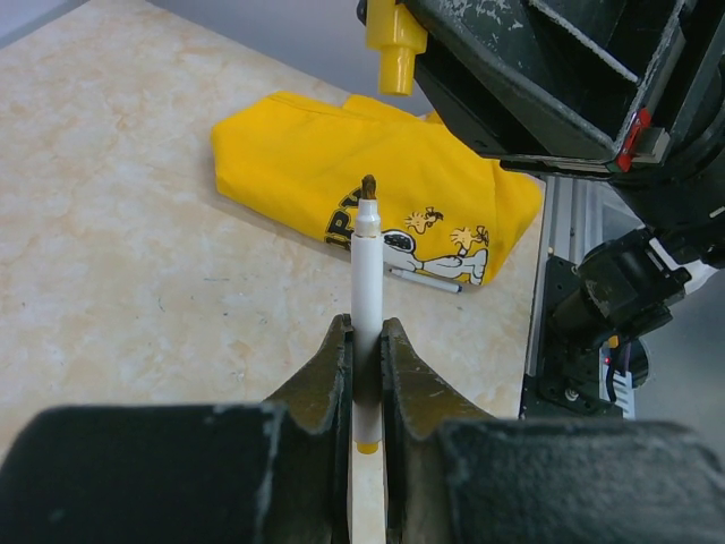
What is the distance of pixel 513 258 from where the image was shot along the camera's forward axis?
55.7 cm

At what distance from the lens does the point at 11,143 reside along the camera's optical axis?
45.5 centimetres

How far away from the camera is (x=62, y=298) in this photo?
38.5 cm

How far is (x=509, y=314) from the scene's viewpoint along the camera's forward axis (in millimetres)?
507

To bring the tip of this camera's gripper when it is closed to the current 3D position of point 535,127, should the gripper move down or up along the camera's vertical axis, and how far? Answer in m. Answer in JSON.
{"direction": "up", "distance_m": 0.063}

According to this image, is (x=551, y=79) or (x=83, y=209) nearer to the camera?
(x=551, y=79)

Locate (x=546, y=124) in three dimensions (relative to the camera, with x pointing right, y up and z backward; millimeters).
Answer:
(52, 43, -127)

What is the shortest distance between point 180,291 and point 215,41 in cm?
41.7

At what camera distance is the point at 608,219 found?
651 millimetres

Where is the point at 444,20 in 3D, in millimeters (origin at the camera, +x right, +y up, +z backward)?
(18, 59, -103)

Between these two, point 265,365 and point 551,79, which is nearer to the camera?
point 551,79

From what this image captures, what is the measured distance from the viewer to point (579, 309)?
0.468 metres

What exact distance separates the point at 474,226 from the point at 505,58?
36.3cm

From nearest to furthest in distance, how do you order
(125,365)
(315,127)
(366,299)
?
(366,299) < (125,365) < (315,127)

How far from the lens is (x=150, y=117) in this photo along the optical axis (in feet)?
1.719

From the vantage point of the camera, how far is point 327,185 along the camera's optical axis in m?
0.470

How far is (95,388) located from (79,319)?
66 mm

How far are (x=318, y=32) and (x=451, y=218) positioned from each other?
1.227 feet

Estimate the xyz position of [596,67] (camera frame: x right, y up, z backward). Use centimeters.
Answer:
(6.6, 6.0, -12.7)

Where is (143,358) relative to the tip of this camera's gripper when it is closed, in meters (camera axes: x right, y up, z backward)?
(-0.193, -0.054, -0.227)

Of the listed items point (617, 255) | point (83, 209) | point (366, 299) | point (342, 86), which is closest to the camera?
point (366, 299)

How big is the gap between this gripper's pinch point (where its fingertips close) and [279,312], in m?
0.299

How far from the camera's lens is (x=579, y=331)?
18.73 inches

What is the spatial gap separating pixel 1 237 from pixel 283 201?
10.14 inches

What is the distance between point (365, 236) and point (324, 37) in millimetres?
627

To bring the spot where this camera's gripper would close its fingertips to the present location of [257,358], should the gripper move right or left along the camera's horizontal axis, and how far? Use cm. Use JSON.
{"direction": "left", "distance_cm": 10.2}
